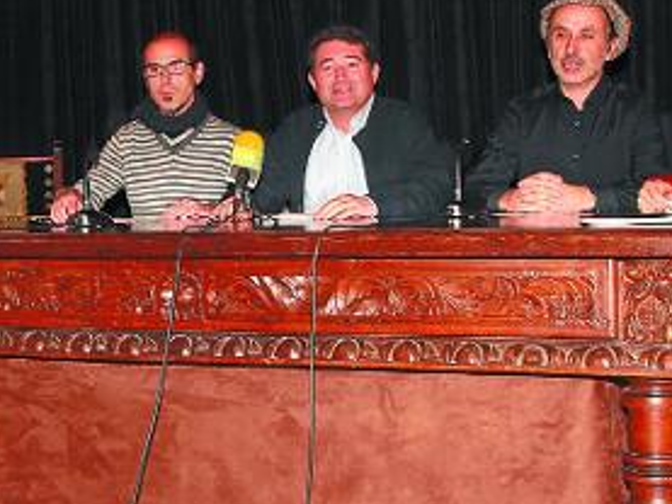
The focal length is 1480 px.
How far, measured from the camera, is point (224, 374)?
109 inches

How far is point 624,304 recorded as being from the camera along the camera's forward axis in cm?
235

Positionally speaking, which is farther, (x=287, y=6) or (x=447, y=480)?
(x=287, y=6)

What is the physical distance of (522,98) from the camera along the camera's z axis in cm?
363

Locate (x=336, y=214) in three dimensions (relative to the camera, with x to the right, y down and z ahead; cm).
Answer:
(0, -8, 301)

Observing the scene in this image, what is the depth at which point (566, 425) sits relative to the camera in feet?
8.21

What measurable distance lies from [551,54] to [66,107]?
245cm

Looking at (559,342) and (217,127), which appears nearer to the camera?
(559,342)

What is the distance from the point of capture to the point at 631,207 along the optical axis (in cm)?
308

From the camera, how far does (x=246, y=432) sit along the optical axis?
2749 millimetres

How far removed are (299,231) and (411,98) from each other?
2.33m

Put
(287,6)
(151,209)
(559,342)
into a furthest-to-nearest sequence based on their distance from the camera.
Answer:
(287,6) → (151,209) → (559,342)

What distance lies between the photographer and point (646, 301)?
91.9 inches

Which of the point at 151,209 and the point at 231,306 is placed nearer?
the point at 231,306

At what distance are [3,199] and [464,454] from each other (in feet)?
8.43

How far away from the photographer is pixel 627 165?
11.4ft

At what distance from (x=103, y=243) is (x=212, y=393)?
1.19 feet

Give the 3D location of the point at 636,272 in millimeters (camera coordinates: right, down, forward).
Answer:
(465, 32, 2341)

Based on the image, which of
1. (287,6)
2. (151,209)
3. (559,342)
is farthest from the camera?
(287,6)

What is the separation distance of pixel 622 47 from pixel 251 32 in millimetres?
1787

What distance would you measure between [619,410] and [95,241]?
96 cm

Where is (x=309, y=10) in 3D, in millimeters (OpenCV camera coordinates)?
(-90, -807, 4988)

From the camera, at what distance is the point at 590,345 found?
2.37m
